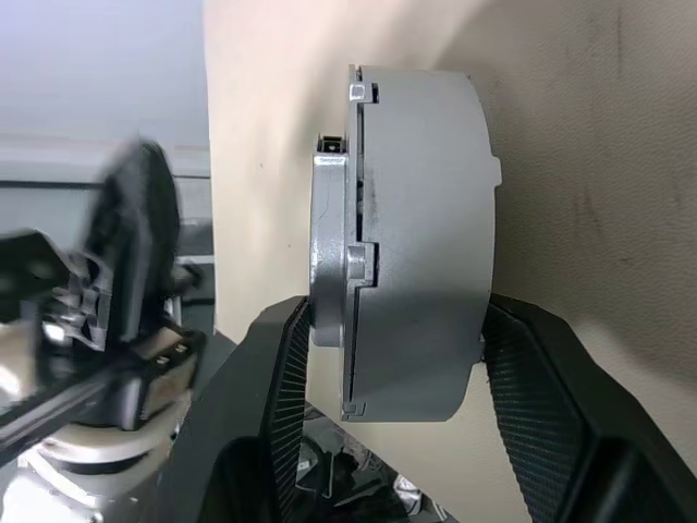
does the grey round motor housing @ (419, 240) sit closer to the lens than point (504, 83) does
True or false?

true

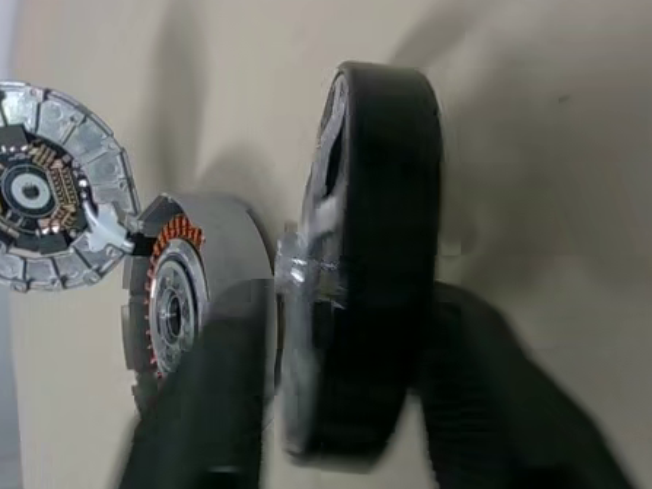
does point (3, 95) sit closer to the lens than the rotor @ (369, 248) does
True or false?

false

